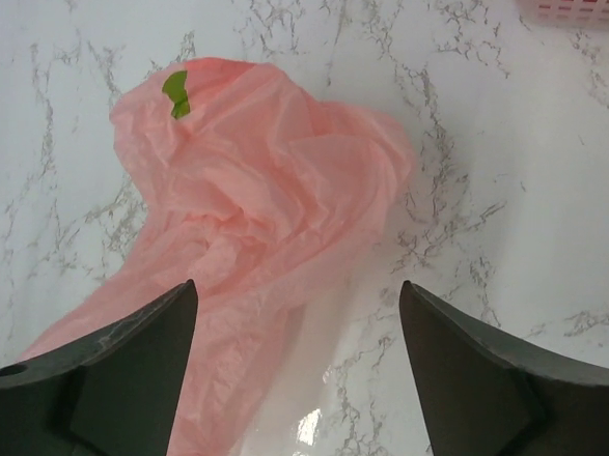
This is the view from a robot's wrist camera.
<question>What is the distance between the surface at column 49, row 113 and the surface at column 407, row 254, measured point to point? Give it in centimetres. A rough figure will do.</question>
<answer>43</answer>
<question>How far is the surface at column 49, row 113 from where the picture was taken? Give it in centimetres. A rough figure will do.</question>
<answer>46</answer>
<question>depth from camera for the surface at column 175, row 357
Give it in centimetres. A rough figure will do.</question>
<answer>12</answer>
<question>Measure how much further back the surface at column 407, row 254 is relative to the surface at column 189, row 343. Give it in centimetres. A rough figure will do.</question>
<answer>14</answer>
<question>Find the distance between the surface at column 592, row 76 and the surface at column 175, row 357. Give it in centimetres. A rough figure will do.</question>
<answer>29</answer>
<question>Say how far the surface at column 189, row 343 is from the surface at column 406, row 434. Give it in centimetres. A rough figure will do.</question>
<answer>19</answer>
